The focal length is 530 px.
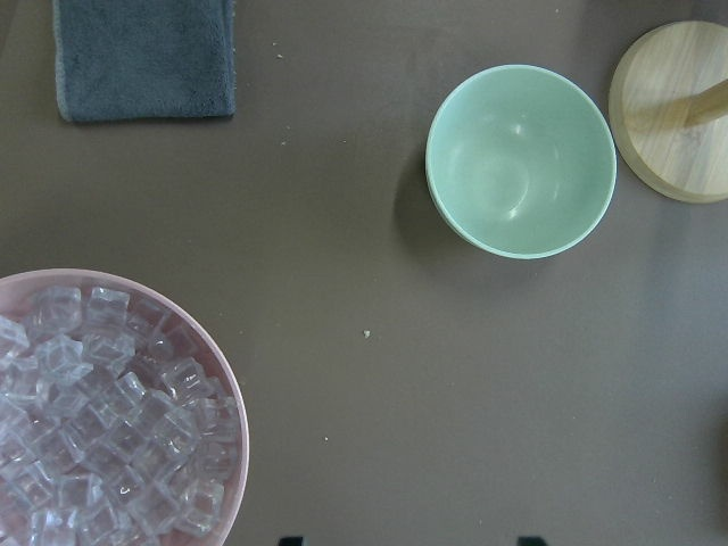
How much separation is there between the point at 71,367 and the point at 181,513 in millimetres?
111

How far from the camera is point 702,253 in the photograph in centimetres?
43.0

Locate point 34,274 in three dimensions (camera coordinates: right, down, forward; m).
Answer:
(-0.181, 0.002, 0.287)

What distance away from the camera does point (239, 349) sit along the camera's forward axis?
0.39m

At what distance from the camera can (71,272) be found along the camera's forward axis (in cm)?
29.1

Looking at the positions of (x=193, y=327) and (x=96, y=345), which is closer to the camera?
(x=193, y=327)

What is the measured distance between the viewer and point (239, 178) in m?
0.39

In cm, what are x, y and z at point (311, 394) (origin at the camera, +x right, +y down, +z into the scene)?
(-4.0, 9.1, 38.9)

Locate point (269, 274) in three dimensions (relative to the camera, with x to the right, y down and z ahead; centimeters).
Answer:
(-7.2, 0.2, 39.1)

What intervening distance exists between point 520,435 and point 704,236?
0.736 feet

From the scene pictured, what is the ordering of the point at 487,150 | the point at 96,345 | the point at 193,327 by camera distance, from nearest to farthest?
the point at 193,327 → the point at 96,345 → the point at 487,150

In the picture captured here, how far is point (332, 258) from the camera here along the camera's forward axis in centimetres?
39.7

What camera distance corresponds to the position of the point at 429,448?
1.299 ft

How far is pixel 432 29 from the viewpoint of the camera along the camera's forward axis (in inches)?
16.40

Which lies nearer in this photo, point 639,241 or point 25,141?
point 25,141

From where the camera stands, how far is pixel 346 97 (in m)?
0.41

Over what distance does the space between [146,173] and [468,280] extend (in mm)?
254

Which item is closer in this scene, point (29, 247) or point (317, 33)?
point (29, 247)

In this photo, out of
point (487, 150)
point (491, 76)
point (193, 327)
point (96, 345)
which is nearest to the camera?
point (193, 327)

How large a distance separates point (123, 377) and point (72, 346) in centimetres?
3.5

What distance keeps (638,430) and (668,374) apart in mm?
51

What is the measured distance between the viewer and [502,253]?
0.35 metres

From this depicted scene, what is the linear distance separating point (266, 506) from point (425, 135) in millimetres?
302
